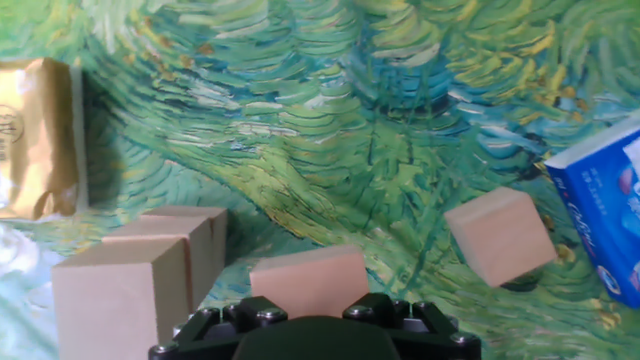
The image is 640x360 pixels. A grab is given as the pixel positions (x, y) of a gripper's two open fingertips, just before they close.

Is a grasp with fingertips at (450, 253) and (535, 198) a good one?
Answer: Yes

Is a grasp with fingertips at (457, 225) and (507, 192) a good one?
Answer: No

